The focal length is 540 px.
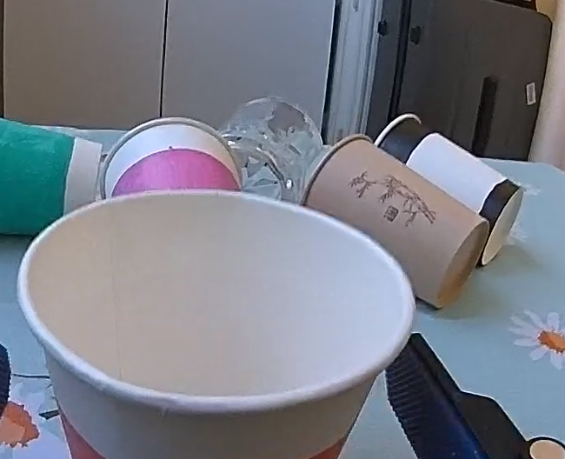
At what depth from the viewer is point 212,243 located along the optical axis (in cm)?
12.7

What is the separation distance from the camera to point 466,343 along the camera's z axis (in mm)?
247

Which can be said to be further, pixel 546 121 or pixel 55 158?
pixel 546 121

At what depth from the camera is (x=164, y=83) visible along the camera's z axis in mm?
1566

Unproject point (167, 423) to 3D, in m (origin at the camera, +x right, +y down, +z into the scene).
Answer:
(-0.015, 0.027, 0.070)

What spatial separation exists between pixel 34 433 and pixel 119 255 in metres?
0.090

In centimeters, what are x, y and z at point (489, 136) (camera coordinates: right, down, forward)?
(50.7, -21.5, 122.1)

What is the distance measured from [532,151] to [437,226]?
1170 mm

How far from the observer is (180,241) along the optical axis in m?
0.124

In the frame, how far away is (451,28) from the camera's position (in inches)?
43.36

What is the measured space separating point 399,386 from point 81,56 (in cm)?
160.7

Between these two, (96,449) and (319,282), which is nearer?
(96,449)

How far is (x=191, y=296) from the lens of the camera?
0.126 metres

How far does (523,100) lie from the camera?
1.199m

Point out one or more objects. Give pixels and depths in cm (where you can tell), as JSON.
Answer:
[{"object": "orange-banded paper cup", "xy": [213, 401], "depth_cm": 6.9}, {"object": "clear glass", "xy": [276, 139]}]

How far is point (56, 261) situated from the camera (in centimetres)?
10.0

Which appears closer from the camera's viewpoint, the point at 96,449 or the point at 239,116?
the point at 96,449

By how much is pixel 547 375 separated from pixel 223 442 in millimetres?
209
